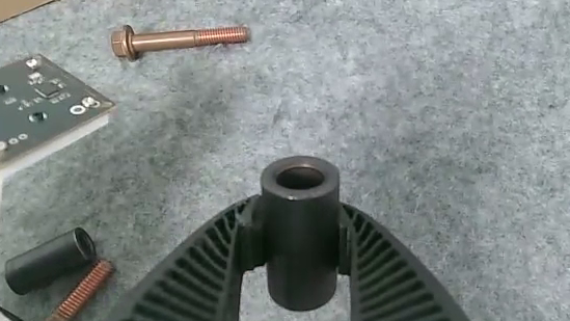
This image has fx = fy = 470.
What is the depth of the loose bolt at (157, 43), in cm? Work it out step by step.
Physical size ≈ 7.2 cm
Edges: (111, 43), (242, 43)
Apparent size = 242 - 111 = 131 px
Distance = focal length × physical size / apparent size = 470 × 7.2 / 131 = 25.8 cm
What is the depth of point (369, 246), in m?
0.11
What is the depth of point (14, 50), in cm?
28.3
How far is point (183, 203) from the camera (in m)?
0.24
